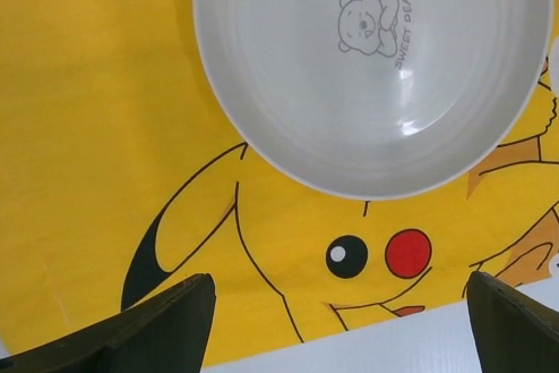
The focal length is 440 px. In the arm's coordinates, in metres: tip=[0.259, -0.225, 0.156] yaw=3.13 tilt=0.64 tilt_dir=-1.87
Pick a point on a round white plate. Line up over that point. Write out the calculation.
Round white plate: pixel (371, 73)
Going straight down, the gripper lands at: (295, 202)
Error right in the picture ≈ 0.048 m
Error up in the picture ≈ 0.078 m
Picture right, in the arm's axes = (cos(yaw), sin(yaw)) = (cos(3.13), sin(3.13)) = (-1.000, 0.012)
Picture up, in the arm's axes = (-sin(yaw), cos(yaw)) = (-0.012, -1.000)
Move = error right × picture right + error up × picture up = 0.048 × (-1.000, 0.012) + 0.078 × (-0.012, -1.000) = (-0.049, -0.077) m
Target = tip + move = (0.259, -0.225) + (-0.049, -0.077) = (0.210, -0.302) m
Distance to move = √((-0.049)² + (-0.077)²) = 0.091 m
Lined up already (within 0.02 m)? 0.091 ≥ 0.02, so no
